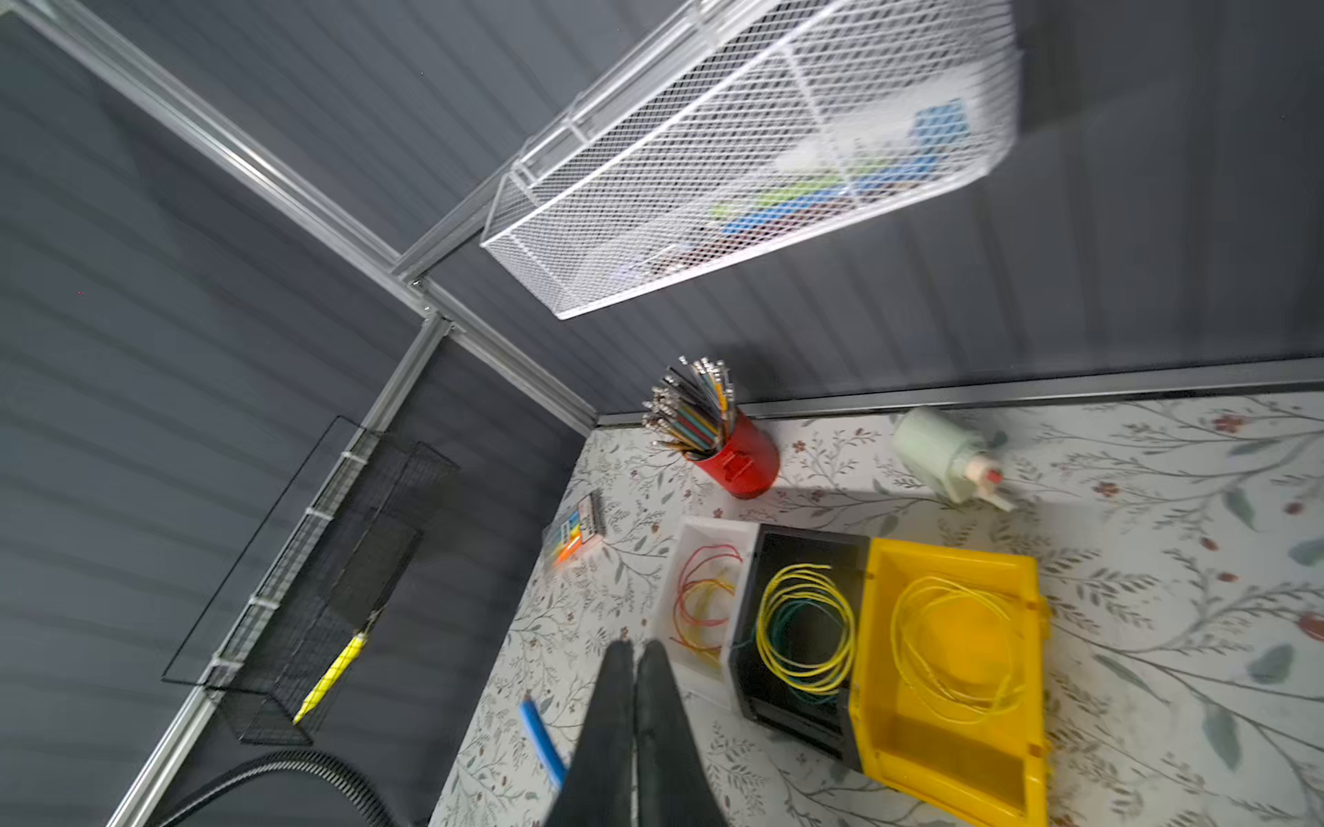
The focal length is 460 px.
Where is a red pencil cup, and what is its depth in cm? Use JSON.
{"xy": [747, 463], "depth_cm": 59.8}
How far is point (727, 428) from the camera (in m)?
0.56
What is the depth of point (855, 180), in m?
0.26
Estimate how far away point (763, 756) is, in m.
0.48
